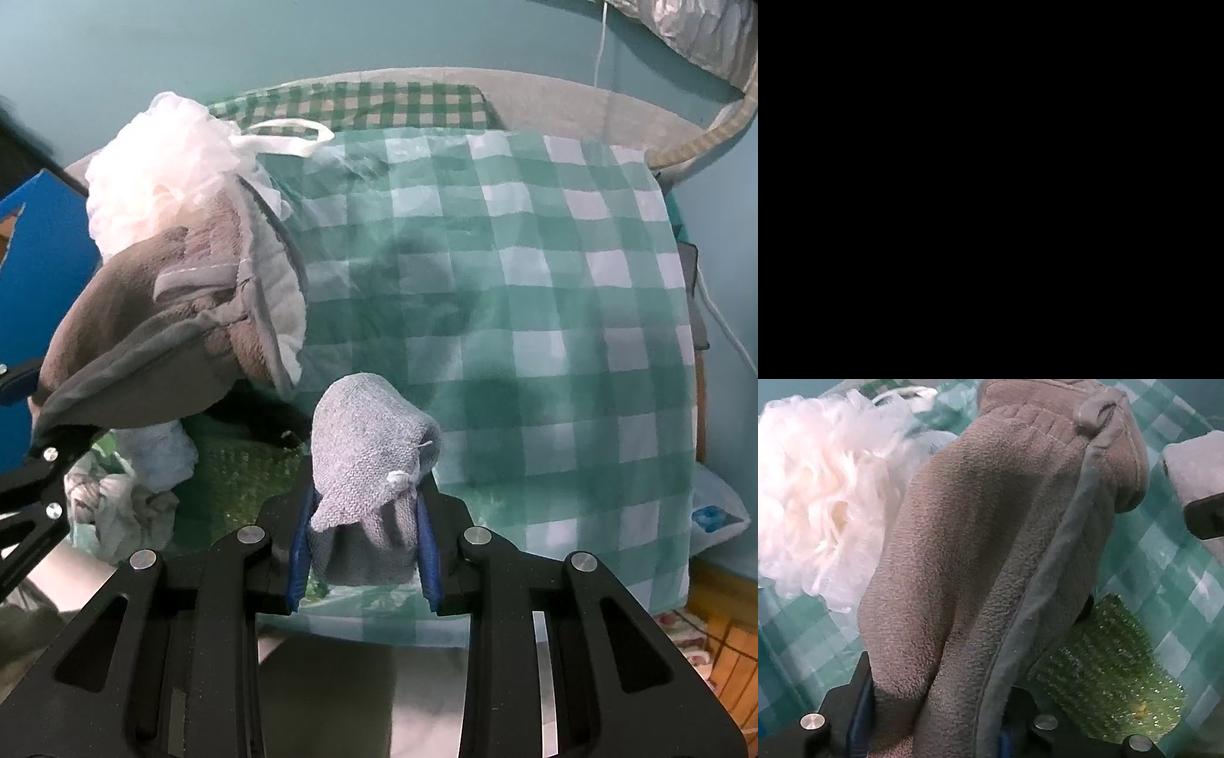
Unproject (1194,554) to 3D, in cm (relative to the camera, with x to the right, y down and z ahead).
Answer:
(17.4, -1.3, 23.6)

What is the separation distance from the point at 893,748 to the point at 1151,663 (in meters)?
0.177

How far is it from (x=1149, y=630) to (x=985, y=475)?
174 millimetres

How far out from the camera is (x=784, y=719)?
0.186 meters

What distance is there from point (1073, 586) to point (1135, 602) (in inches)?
5.66

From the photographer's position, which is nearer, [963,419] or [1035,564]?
[1035,564]

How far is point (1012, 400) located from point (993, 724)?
0.125m

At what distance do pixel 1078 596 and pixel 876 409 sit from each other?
15.8 cm

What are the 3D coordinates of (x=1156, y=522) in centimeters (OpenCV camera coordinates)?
(14.1, -3.7, 24.5)

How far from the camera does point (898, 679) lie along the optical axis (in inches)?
3.54

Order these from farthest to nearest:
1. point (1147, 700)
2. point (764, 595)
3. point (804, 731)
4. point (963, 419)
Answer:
point (963, 419)
point (764, 595)
point (1147, 700)
point (804, 731)

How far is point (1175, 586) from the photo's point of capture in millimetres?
225

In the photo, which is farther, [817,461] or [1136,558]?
[1136,558]

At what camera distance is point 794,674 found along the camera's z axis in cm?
20.0

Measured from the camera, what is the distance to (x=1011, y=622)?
0.090 m

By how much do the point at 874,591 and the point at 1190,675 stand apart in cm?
22.7

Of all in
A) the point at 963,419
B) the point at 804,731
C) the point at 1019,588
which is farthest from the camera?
the point at 963,419

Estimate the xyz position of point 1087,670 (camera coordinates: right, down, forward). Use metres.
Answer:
(0.064, 0.064, 0.196)

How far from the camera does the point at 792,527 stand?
0.470ft

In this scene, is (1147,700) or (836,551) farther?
(1147,700)

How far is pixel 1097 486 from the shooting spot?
110mm

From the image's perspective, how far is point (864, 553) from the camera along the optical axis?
16.0 cm

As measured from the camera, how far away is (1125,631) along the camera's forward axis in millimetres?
199
